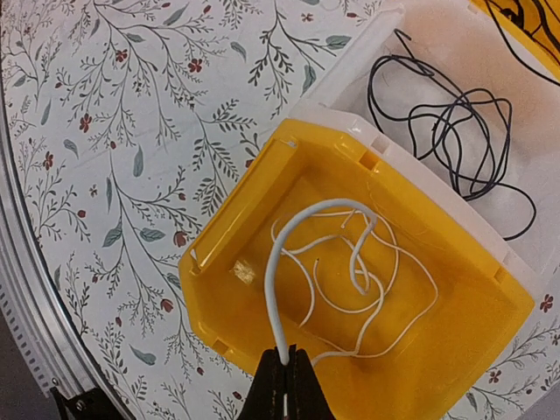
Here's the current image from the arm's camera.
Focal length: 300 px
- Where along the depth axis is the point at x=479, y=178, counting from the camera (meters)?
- 0.191 m.
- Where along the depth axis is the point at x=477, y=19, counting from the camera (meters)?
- 0.123 m.
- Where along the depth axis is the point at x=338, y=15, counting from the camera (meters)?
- 0.212 m.
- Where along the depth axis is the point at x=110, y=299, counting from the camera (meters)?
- 0.227 m.
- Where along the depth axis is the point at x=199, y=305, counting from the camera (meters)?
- 0.147 m.
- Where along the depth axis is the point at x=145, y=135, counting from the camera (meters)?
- 0.228 m.
